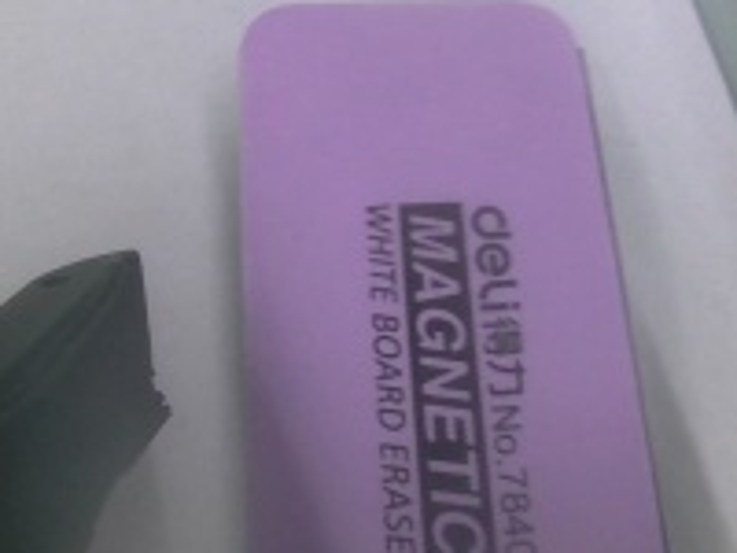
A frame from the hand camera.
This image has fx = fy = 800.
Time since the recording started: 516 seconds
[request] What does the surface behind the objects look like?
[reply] Plain, pale grey or white
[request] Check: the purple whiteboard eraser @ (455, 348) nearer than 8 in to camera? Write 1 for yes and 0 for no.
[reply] 1
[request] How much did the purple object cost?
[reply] Can't tell from the photo
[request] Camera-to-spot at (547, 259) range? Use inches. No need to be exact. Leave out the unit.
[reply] 4
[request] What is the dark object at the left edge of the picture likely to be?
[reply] Probably a gripper finger
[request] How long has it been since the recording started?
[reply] 516 seconds
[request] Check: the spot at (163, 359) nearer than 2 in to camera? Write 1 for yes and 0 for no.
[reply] 0
